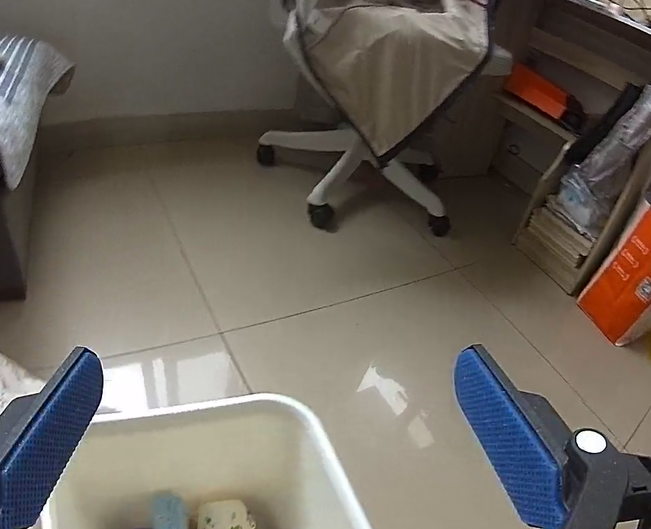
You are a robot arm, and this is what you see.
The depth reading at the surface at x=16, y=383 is 0.325 m.
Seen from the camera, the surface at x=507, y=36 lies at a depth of 1.165 m.
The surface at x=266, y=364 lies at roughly 0.703 m from the camera.
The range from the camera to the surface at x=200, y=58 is 1.123 m.
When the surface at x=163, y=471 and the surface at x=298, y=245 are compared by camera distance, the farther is the surface at x=298, y=245.
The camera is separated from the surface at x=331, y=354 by 0.749 m.
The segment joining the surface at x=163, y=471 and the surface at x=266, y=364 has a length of 0.367 m.
